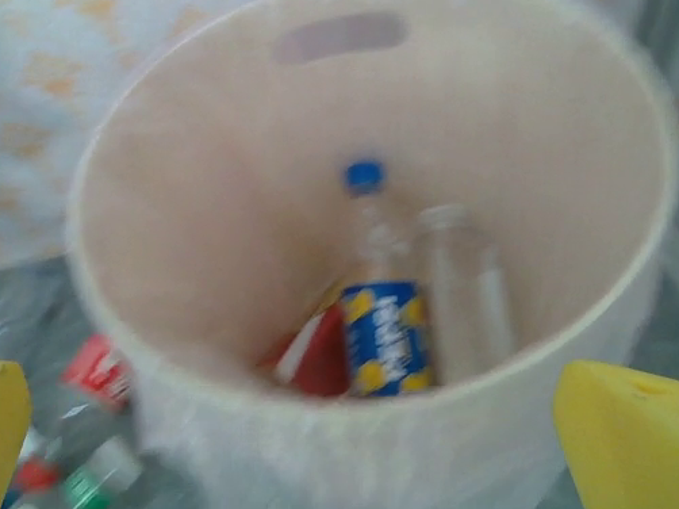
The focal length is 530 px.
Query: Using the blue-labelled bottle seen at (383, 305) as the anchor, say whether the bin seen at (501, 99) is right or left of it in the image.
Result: Right
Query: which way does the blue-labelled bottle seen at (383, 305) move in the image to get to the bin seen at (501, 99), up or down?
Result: Up
